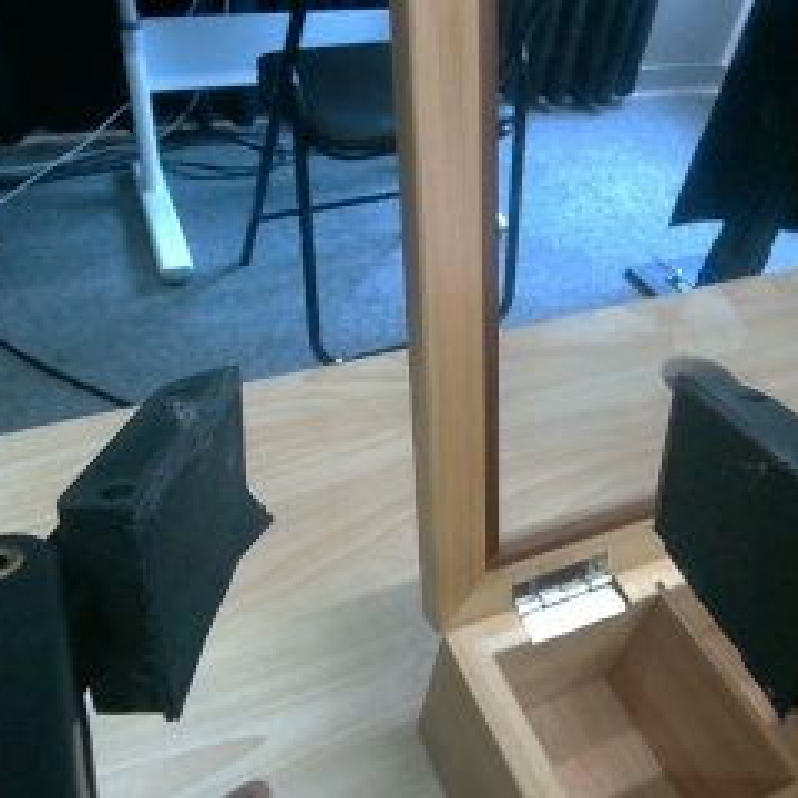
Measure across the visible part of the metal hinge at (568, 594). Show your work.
Physical size ≈ 1.9 cm
Endpoints: (560, 571), (581, 627)
Apparent size = sqrt((581 - 560)^2 + (627 - 571)^2) = 60 px
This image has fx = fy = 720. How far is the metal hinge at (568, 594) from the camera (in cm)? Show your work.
Distance from the camera = focal length * physical size / apparent size = 720 * 1.9 / 60 = 22.8 cm
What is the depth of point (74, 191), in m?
1.695
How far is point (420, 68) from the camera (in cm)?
16.5
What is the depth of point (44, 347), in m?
1.303
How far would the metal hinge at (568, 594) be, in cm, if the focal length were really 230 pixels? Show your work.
Distance from the camera = focal length * physical size / apparent size = 230 * 1.9 / 60 = 7.3 cm
